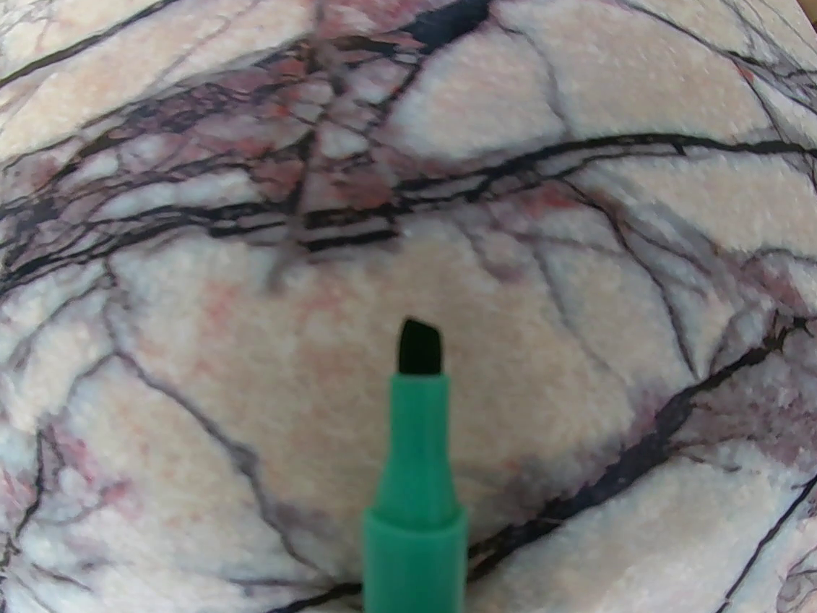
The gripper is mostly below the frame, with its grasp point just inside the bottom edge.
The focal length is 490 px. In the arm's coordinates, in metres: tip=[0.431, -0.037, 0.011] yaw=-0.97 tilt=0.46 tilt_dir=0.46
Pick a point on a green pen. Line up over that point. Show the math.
Green pen: pixel (412, 534)
Going straight down, the gripper lands at: (427, 600)
Error right in the image ~ -0.004 m
Error up in the image ~ 0.027 m
Image right, in the arm's axes = (cos(yaw), sin(yaw)) = (cos(-0.97), sin(-0.97)) = (0.565, -0.825)
Image up, in the arm's axes = (-sin(yaw), cos(yaw)) = (0.825, 0.565)
Move = error right * image right + error up * image up = -0.004 * (0.565, -0.825) + 0.027 * (0.825, 0.565) = (0.020, 0.019) m
New position = tip + move = (0.431, -0.037) + (0.020, 0.019) = (0.451, -0.018) m
Distance to move = sqrt(0.020**2 + 0.019**2) = 0.028 m
Lined up before the move (within 0.02 m)? 0.028 >= 0.02, so no
